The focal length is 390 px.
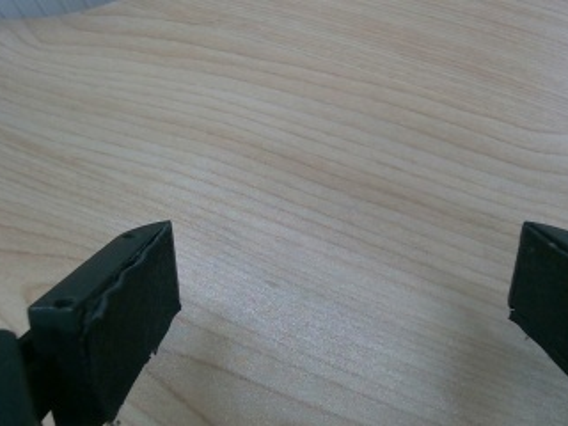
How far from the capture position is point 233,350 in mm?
109

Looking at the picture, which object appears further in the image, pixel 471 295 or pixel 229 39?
pixel 229 39

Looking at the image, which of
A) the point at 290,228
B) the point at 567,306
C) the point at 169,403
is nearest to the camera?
the point at 567,306

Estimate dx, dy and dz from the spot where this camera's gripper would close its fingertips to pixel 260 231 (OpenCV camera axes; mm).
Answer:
(-24, 0, 15)

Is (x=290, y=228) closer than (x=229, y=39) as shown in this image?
Yes

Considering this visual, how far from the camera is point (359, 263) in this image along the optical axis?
118 mm

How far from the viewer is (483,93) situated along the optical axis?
14.9 centimetres

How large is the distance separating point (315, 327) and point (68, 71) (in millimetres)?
153

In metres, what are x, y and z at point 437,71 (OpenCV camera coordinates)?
(0.064, -0.059, 0.156)

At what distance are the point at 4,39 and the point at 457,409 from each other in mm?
236

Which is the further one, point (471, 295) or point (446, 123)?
point (446, 123)

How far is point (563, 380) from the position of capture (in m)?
0.097

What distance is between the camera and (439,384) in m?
0.099

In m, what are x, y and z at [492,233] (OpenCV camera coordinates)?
(0.067, 0.007, 0.119)

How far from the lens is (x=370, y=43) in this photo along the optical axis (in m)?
0.168

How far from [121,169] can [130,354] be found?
89 millimetres

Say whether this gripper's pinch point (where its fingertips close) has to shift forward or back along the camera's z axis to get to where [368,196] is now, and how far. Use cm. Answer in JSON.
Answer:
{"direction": "forward", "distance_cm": 1.8}

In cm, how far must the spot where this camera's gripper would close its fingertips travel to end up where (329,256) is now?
1.1

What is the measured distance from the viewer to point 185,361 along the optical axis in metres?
0.108

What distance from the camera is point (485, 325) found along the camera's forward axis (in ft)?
0.346

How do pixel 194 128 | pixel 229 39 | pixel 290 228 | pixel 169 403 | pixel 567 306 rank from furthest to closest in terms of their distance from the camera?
pixel 229 39, pixel 194 128, pixel 290 228, pixel 169 403, pixel 567 306

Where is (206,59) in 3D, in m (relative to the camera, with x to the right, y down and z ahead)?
(-0.033, -0.067, 0.171)

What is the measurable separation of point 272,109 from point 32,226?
0.093m

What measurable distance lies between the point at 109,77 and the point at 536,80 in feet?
0.586

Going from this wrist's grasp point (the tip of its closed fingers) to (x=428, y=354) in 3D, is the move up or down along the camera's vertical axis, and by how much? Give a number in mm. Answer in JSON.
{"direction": "down", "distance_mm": 32}

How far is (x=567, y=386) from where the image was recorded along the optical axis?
9.6cm

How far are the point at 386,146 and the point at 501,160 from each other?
1.62 inches
